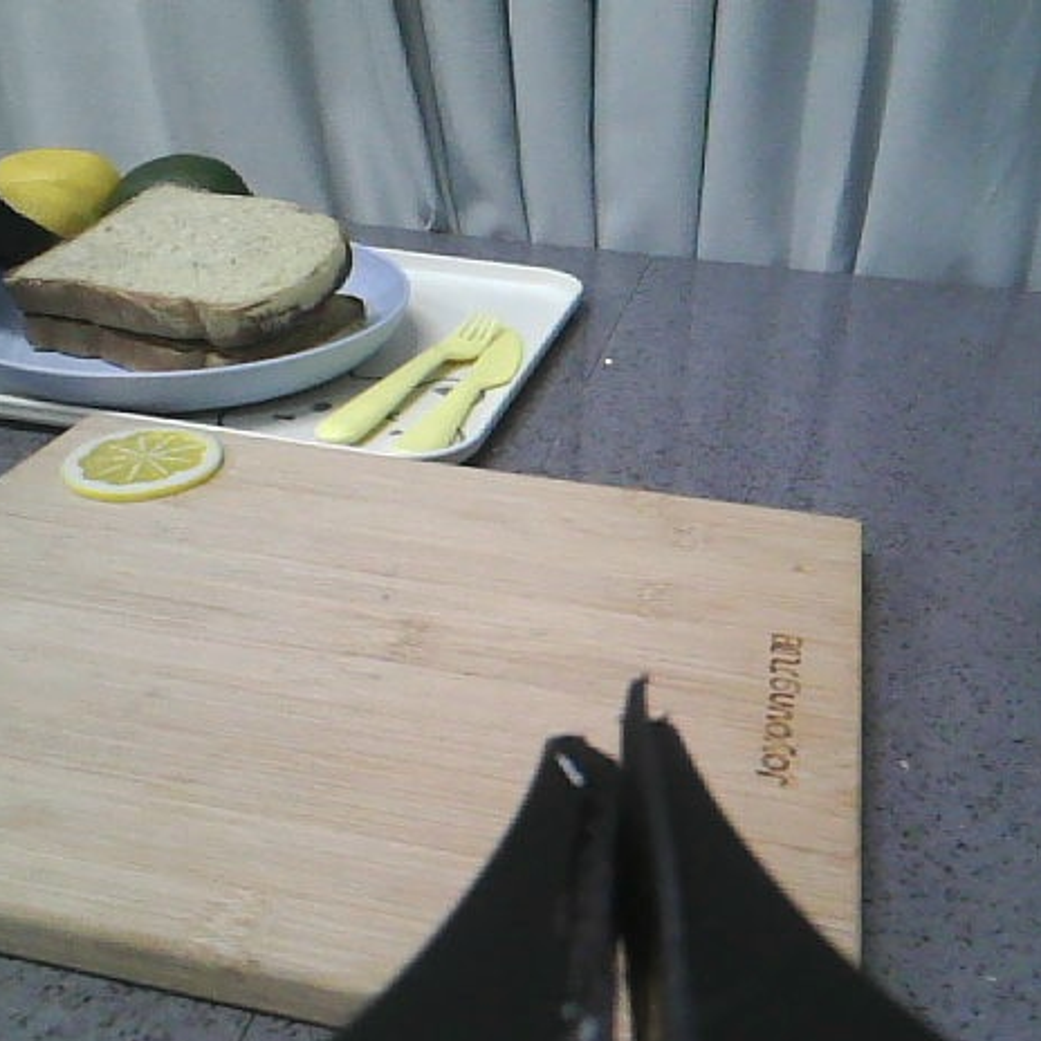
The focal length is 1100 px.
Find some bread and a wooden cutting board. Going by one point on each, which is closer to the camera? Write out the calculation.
Bread: pixel (225, 270), depth ≈ 52.3 cm
Wooden cutting board: pixel (214, 734), depth ≈ 31.1 cm
Compare the depths: 31.1 < 52.3
Closer: wooden cutting board
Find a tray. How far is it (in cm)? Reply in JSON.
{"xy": [535, 297], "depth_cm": 67.6}
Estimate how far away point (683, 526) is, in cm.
42.1
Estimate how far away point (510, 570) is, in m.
0.390
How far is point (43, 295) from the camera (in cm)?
52.8
